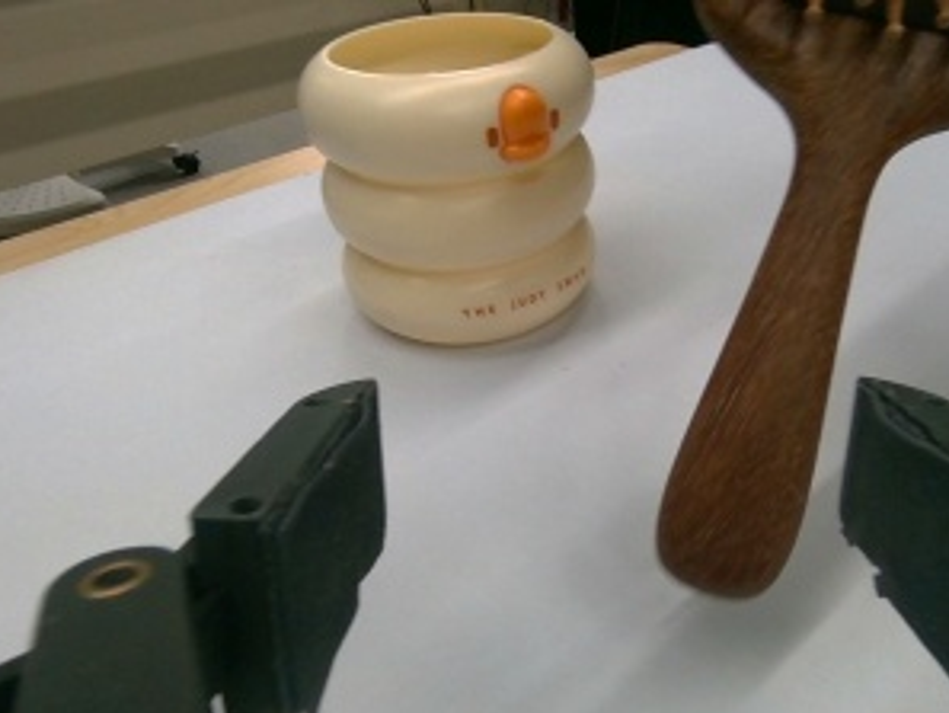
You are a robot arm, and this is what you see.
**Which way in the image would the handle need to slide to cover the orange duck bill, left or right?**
Left.

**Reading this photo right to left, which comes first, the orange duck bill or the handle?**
The handle.

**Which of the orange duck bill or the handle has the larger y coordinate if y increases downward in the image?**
The handle.

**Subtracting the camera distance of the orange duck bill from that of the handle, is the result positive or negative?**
Negative.

